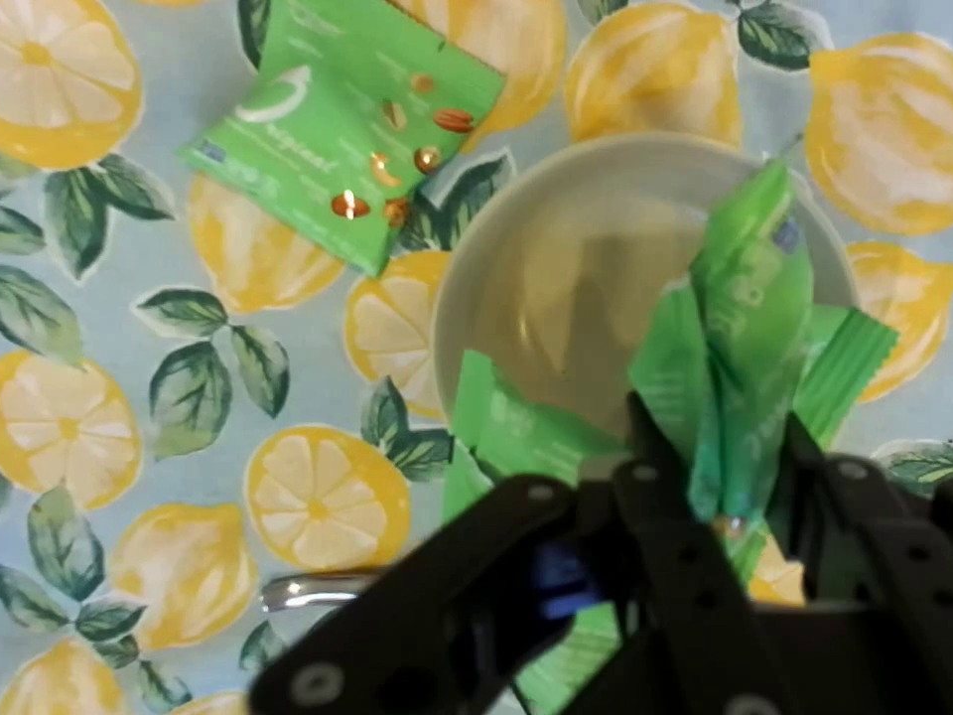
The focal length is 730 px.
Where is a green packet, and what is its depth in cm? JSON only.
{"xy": [370, 97], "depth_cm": 26.9}
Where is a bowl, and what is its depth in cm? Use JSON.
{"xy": [578, 241], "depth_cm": 29.4}
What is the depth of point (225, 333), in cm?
31.3
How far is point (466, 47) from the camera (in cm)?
27.6
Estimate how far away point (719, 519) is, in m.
0.144
